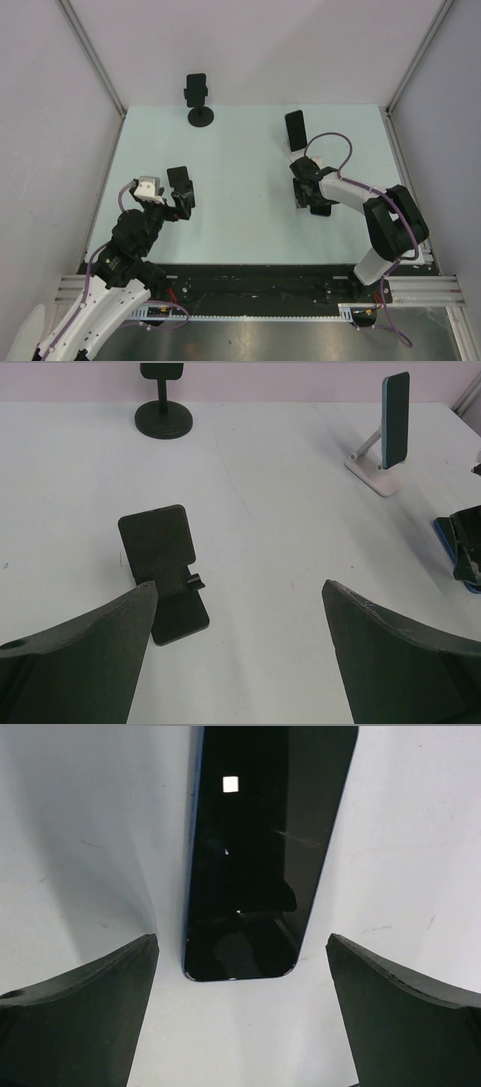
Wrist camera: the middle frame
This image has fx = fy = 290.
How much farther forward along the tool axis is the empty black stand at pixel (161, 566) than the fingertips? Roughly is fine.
10 cm

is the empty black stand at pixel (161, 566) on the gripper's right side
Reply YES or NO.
NO

